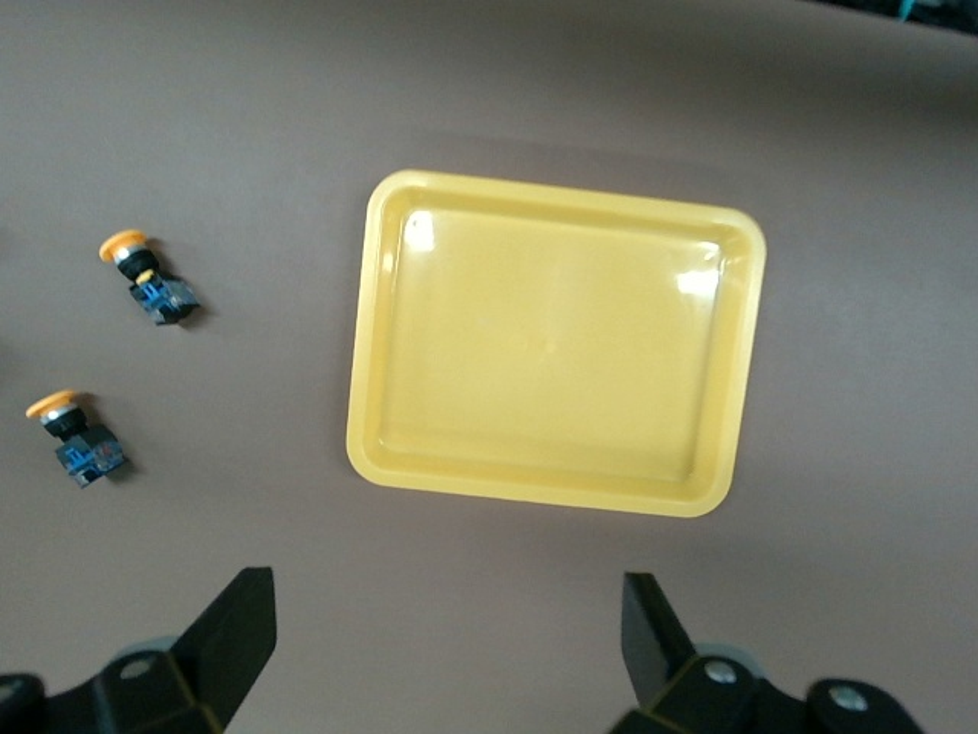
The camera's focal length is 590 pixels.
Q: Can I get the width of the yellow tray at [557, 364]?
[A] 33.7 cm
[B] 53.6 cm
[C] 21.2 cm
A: [A]
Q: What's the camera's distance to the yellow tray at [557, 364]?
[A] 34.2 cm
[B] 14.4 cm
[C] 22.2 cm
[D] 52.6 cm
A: [D]
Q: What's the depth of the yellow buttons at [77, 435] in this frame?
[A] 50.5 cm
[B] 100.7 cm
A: [A]
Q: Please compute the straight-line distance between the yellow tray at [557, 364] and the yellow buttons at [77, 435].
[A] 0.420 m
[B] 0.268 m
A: [A]
